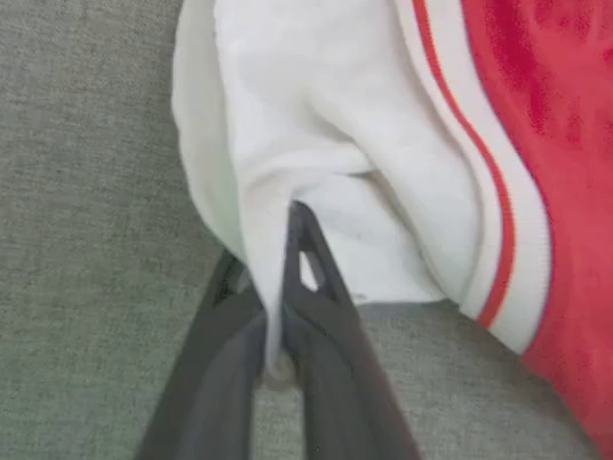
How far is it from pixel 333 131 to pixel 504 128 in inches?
1.96

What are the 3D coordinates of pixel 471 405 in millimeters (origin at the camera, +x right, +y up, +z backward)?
(43, -46, -156)

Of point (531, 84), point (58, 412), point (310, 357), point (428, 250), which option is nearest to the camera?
point (310, 357)

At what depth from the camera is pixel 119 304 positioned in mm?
125

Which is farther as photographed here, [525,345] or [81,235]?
[525,345]

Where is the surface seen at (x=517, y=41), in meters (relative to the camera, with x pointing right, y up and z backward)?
(0.062, 0.056, -0.164)

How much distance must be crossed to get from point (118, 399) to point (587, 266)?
120 millimetres

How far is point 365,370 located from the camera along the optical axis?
74 mm

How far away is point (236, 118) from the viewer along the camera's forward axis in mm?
126

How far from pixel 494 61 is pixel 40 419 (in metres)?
0.149

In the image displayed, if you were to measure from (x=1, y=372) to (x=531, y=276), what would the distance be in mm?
125

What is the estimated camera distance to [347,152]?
5.24 inches

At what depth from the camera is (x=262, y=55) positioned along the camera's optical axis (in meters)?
0.139

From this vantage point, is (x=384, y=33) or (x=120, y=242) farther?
(x=384, y=33)

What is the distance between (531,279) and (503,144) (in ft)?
0.116

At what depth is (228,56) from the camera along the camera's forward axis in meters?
0.133

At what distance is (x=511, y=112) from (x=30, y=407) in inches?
5.56

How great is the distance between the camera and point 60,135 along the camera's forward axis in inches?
4.91

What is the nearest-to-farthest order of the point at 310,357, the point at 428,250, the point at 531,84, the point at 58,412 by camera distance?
1. the point at 310,357
2. the point at 58,412
3. the point at 428,250
4. the point at 531,84

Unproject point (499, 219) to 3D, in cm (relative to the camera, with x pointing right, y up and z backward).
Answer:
(4.7, 0.3, -14.2)

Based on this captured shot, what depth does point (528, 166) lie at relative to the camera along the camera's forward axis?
15.2 cm

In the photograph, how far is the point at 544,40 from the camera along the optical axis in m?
0.166
